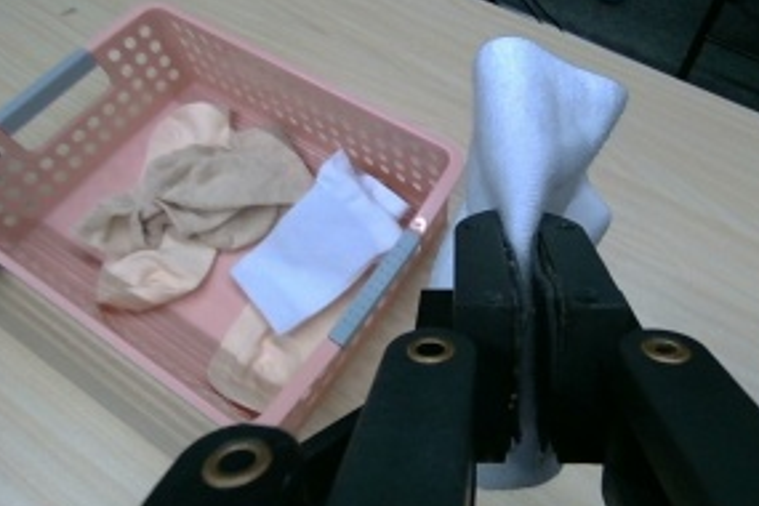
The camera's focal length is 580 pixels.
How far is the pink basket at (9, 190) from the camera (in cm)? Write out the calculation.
Real size: about 21.3 cm
Opposite edges: (89, 329), (282, 64)
Size in the image = sqrt((282 - 89)^2 + (329 - 64)^2) = 328 px
Distance from the camera = focal length * real size / size in the image = 580 * 21.3 / 328 = 37.7 cm
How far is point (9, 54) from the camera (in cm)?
52.8
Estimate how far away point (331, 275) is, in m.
0.394
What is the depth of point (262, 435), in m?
0.061
